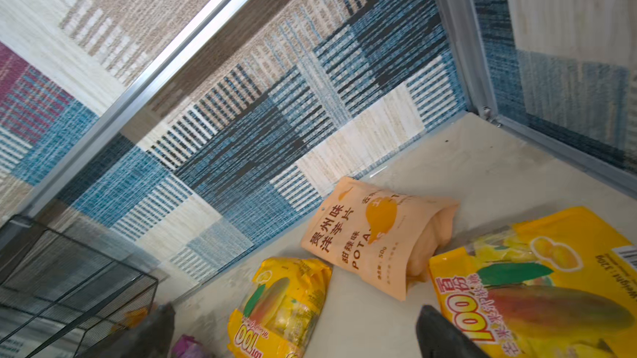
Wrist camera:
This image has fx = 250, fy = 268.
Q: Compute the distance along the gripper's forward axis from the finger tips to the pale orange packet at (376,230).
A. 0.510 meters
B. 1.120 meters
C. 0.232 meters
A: C.
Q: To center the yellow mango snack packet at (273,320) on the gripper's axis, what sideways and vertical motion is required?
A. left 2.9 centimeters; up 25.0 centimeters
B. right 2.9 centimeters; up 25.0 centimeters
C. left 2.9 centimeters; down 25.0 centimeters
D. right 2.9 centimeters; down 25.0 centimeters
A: C.
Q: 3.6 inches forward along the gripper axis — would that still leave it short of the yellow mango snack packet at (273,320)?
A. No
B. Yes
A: B.
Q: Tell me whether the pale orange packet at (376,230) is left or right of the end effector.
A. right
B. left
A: A.
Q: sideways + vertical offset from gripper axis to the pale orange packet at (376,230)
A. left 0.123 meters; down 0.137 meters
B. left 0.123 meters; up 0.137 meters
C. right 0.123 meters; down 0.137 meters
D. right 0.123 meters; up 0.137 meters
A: C.
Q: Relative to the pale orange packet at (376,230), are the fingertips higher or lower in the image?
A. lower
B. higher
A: A.
